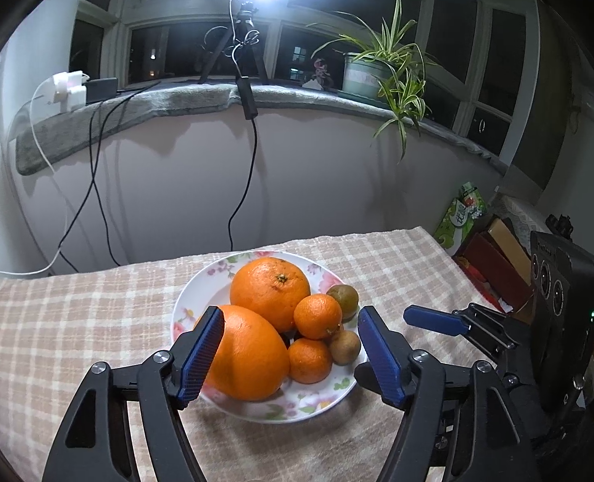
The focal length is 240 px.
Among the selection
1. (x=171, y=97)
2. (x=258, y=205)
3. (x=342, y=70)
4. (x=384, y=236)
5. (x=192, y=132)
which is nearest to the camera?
(x=171, y=97)

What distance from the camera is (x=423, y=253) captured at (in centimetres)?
37.0

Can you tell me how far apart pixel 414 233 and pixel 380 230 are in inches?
9.37

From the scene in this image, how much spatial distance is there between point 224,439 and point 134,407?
3.38 inches

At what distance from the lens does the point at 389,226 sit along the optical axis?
0.65 metres

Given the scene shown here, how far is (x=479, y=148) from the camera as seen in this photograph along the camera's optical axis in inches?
22.40

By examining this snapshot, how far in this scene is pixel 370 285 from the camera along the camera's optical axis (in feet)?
0.96

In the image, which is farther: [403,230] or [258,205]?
[258,205]

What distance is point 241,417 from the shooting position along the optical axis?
0.412ft

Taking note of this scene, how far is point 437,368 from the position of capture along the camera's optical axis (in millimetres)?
64

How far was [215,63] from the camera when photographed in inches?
12.82

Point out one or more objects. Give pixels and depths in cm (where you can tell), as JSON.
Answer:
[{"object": "grey-padded sill", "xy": [181, 97], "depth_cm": 26.5}, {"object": "potted plant", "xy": [376, 71], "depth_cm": 38.2}, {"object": "floral white plate", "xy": [204, 276], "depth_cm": 22.2}, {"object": "charger", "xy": [68, 90]}]

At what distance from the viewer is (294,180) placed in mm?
445

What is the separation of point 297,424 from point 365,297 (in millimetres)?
172

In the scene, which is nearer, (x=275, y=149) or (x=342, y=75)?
(x=275, y=149)

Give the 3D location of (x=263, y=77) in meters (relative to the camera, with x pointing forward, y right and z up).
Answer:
(0.357, -0.059, 0.306)

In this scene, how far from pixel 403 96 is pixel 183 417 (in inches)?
18.97

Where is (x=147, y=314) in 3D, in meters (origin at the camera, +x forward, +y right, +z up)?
(0.203, -0.157, -0.077)
